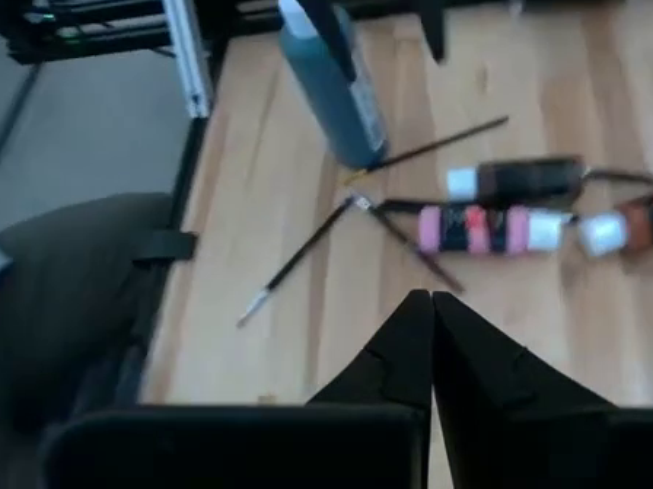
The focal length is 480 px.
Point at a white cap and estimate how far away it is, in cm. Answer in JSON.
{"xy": [605, 229], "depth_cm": 32.4}
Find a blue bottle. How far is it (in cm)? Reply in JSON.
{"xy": [343, 101], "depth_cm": 33.7}
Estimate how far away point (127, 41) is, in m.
0.538
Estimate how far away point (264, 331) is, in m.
0.369
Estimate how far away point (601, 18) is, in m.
0.438
